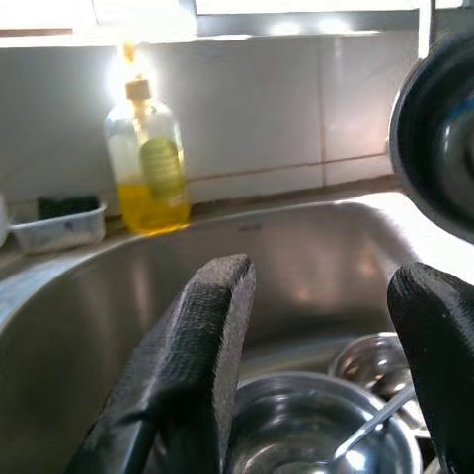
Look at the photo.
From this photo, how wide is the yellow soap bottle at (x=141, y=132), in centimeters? 7.4 centimeters.
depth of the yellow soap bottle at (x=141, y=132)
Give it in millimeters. 409 millimeters.
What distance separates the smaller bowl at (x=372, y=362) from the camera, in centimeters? 45.0 centimeters.
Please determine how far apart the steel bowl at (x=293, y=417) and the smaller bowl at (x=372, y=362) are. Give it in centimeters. 12.7 centimeters.
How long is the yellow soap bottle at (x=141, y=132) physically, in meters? 0.192 meters.
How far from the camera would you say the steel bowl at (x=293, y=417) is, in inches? 14.2 inches.
